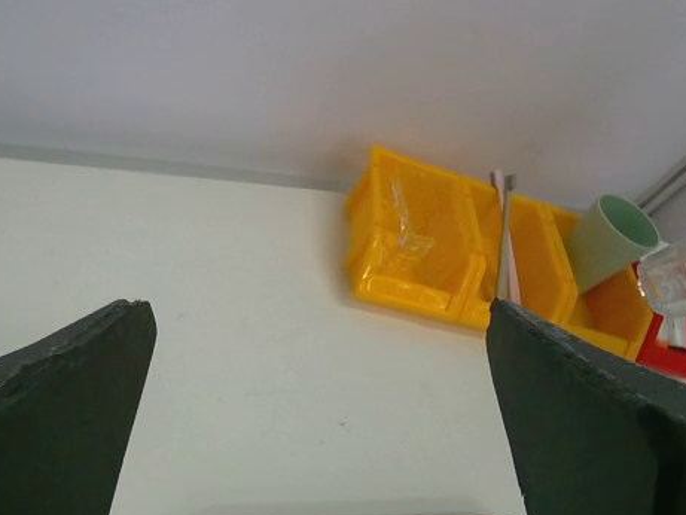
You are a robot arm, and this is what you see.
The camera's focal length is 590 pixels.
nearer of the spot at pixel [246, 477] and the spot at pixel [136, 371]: The spot at pixel [136, 371].
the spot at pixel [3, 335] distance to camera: 446 mm.
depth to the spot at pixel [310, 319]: 581 mm.
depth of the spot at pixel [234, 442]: 474 mm.
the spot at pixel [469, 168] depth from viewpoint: 802 mm.
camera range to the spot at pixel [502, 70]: 669 mm.
